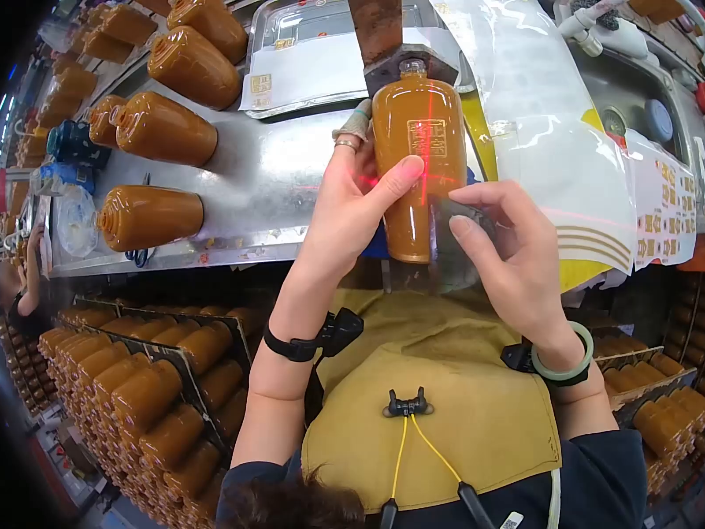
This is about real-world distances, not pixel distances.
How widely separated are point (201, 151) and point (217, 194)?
0.075 metres

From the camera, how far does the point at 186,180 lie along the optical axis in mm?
386

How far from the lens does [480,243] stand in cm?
18.4

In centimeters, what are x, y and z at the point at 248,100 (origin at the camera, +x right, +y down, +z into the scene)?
(-16.3, -23.9, 32.9)

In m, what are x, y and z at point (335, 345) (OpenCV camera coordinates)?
(-0.021, 0.096, 0.312)

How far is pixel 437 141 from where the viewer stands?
0.191 meters

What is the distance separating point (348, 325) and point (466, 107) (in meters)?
0.310

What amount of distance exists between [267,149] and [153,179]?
0.893 ft

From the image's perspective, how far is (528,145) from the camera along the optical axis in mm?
276

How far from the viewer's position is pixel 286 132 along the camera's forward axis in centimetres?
34.3

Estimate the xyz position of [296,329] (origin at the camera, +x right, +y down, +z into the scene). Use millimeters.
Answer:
(-56, 64, 260)

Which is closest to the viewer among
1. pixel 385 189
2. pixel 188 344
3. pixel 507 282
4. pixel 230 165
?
pixel 507 282

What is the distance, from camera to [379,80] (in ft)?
0.742

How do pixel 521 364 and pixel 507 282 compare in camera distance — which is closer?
pixel 507 282

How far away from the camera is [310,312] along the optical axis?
0.260m

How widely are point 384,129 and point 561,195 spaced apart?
0.841 ft

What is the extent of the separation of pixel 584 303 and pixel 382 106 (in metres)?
1.323

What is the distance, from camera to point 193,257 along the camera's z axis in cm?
39.4

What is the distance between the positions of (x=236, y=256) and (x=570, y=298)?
127.3 cm

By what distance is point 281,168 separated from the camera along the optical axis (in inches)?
13.89

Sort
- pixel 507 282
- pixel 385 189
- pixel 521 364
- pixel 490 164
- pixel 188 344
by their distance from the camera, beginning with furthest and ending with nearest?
pixel 188 344, pixel 490 164, pixel 521 364, pixel 385 189, pixel 507 282

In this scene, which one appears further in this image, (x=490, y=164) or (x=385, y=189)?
(x=490, y=164)
